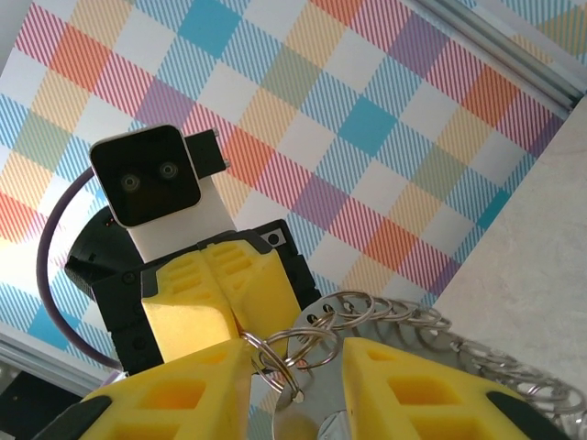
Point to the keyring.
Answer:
[391,316]

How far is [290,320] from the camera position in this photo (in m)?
0.13

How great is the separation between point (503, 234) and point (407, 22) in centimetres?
42.6

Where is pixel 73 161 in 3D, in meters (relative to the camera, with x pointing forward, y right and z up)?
(0.696, -0.419, 0.116)

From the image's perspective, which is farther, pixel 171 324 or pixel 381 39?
pixel 381 39

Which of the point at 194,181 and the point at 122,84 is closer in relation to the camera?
the point at 194,181

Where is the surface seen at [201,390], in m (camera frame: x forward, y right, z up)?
(0.071, -0.017, -0.034)

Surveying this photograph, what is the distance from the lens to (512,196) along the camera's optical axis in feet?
2.21

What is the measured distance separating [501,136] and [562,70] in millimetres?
143

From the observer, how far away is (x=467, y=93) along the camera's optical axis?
2.284 feet

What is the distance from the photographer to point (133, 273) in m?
0.17

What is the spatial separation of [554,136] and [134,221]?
0.84 metres

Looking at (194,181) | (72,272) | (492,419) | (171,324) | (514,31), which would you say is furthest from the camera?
(514,31)

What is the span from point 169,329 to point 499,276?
619mm

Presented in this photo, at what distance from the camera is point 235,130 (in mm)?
694

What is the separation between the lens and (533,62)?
66.1cm

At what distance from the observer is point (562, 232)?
0.53 m

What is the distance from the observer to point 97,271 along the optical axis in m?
0.23
